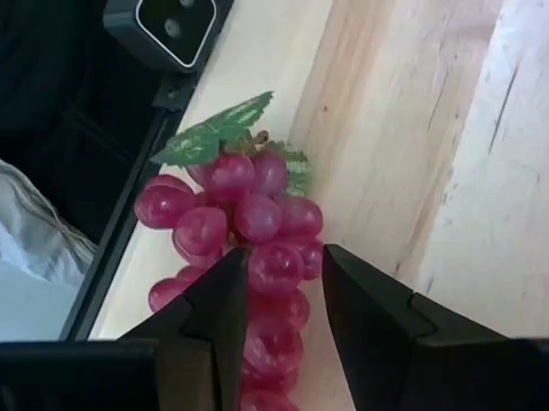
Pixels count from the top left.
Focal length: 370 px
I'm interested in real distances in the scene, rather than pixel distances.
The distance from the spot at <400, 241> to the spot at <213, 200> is 0.073 meters.
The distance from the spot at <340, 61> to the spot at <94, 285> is 0.175 meters.
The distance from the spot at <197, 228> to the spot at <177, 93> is 0.119 meters.
